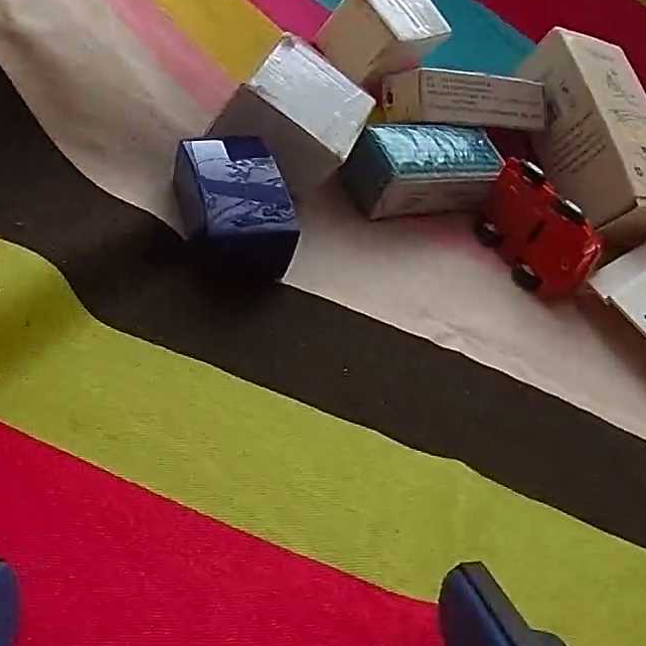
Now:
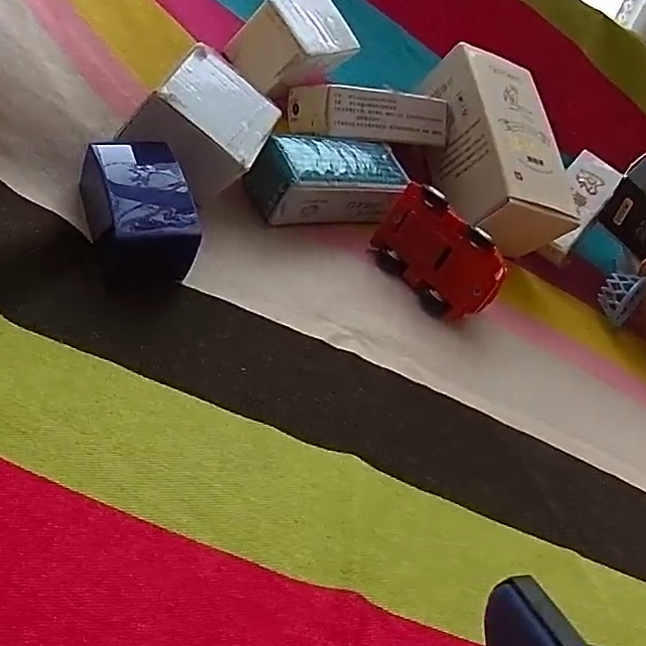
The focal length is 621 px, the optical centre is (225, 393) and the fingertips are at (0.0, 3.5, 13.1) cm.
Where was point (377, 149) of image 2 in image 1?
[474, 134]
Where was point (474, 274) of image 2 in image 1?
[564, 248]
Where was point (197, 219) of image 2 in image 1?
[294, 215]
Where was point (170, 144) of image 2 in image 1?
[263, 138]
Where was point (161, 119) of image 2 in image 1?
[252, 112]
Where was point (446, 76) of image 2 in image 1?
[545, 64]
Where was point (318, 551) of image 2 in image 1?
[418, 563]
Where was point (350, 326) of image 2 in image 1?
[455, 324]
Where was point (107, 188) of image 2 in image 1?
[200, 185]
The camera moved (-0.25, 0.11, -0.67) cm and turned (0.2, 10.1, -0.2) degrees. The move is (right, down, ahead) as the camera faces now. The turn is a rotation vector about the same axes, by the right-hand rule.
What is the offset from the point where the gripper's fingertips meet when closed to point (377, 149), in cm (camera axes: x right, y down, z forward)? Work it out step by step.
Match in image 1: (474, 134)
Lens distortion: too large to triangulate
Estimated depth ≈ 25.6 cm
Right of the camera ≈ 6.8 cm
Down from the camera ≈ -10.9 cm
Offset = (right, down, depth) - fingertips = (6.8, -10.9, 25.6) - (0.0, 3.5, 13.1) = (6.8, -14.4, 12.5) cm
Would the fingertips close on that exact spot? no
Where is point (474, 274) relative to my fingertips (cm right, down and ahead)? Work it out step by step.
Match in image 1: (564, 248)
Lens distortion: too large to triangulate
Estimated depth ≈ 22.2 cm
Right of the camera ≈ 9.6 cm
Down from the camera ≈ -4.6 cm
Offset = (right, down, depth) - fingertips = (9.6, -4.6, 22.2) - (0.0, 3.5, 13.1) = (9.6, -8.1, 9.1) cm
Would the fingertips close on that exact spot? no
